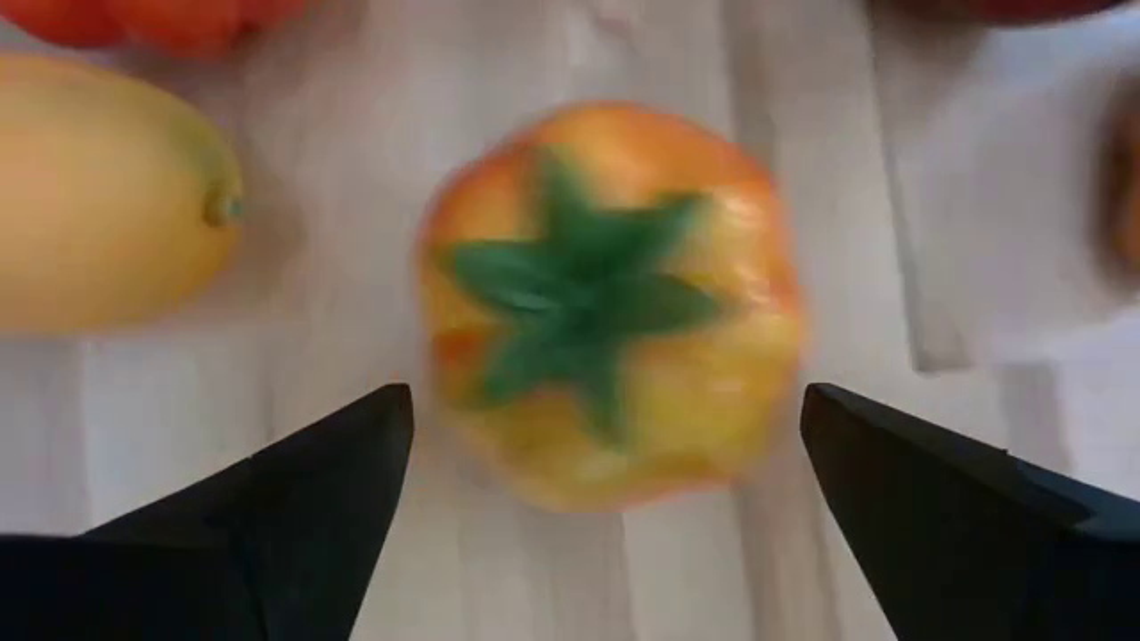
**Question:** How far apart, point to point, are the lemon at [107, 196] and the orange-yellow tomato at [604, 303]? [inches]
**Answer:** 3.6 in

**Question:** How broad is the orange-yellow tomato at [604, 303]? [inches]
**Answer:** 2.5 in

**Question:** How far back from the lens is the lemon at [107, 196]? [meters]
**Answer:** 0.103 m

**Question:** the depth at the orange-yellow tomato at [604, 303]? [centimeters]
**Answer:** 9.0 cm

